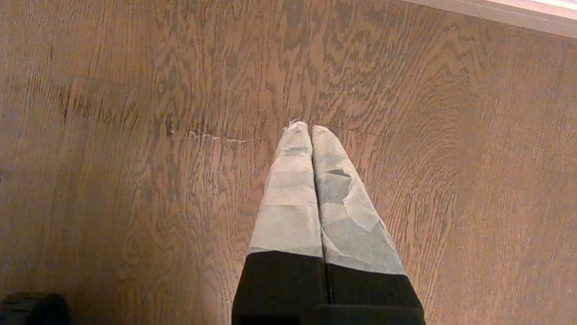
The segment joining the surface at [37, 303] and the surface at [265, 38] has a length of 53.7 centimetres.
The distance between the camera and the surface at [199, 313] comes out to 59.3 centimetres.
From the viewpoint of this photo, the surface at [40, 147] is 55.4 centimetres away.
